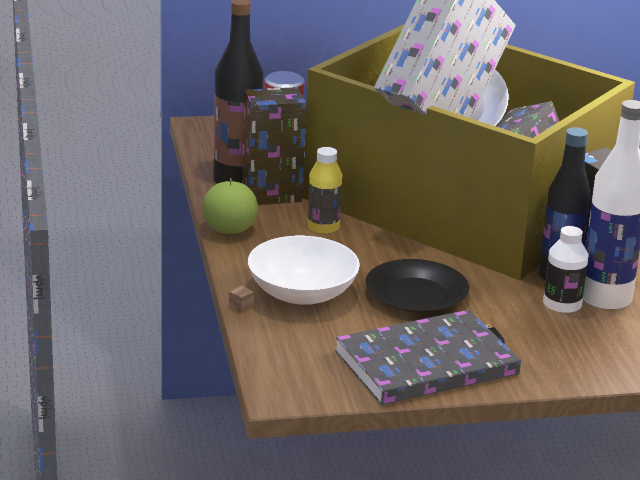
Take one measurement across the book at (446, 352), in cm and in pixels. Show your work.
True span ≈ 21.0 cm
Edge pixels: (353, 372), (501, 341)
Span in the image = sqrt((501 - 353)^2 + (372 - 341)^2) = 151 px
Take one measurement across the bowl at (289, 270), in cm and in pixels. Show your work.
True span ≈ 15.2 cm
Edge pixels: (250, 270), (357, 270)
Span in the image = 357 - 250 = 107 px
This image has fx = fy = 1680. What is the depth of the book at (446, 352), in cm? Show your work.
Distance from the camera = focal length * true span / span in the image = 1680 * 21.0 / 151 = 233.6 cm
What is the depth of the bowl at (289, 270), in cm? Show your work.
Distance from the camera = focal length * true span / span in the image = 1680 * 15.2 / 107 = 238.7 cm
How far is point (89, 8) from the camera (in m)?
5.082
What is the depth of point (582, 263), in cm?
235.3
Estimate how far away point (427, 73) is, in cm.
243.0
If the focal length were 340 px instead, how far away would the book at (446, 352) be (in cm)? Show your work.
Distance from the camera = focal length * true span / span in the image = 340 * 21.0 / 151 = 47.3 cm
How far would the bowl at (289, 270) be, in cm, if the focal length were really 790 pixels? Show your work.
Distance from the camera = focal length * true span / span in the image = 790 * 15.2 / 107 = 112.2 cm
